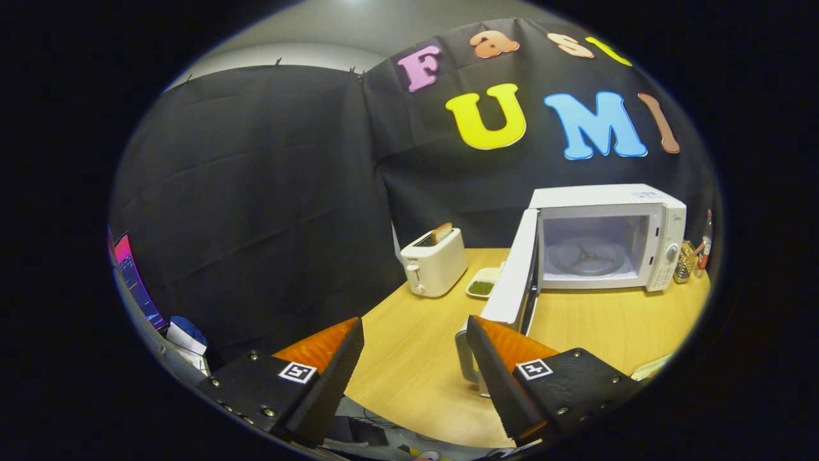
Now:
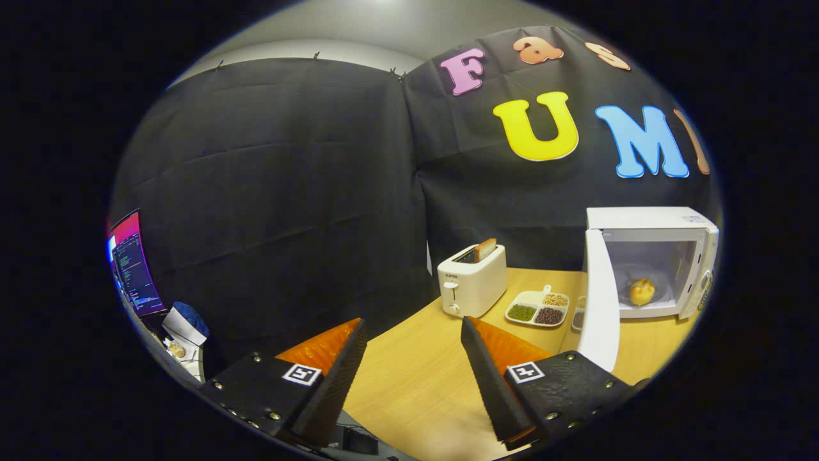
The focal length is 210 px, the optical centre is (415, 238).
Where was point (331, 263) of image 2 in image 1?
[306, 259]
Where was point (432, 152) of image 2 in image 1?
[390, 148]
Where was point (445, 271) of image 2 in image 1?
[406, 255]
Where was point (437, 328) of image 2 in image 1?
[408, 308]
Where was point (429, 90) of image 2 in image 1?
[386, 88]
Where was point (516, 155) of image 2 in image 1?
[467, 145]
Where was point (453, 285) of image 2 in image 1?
[415, 267]
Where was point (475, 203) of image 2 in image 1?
[433, 192]
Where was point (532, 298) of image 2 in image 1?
[490, 274]
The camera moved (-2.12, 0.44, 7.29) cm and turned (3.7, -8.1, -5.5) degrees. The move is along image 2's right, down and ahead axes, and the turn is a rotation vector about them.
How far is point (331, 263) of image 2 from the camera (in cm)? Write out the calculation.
Same point in image 1: (306, 259)
Lens distortion: too large to triangulate
Depth ≈ 70.2 cm
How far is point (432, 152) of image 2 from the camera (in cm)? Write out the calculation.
Same point in image 1: (390, 148)
Lens distortion: too large to triangulate
Depth ≈ 92.7 cm
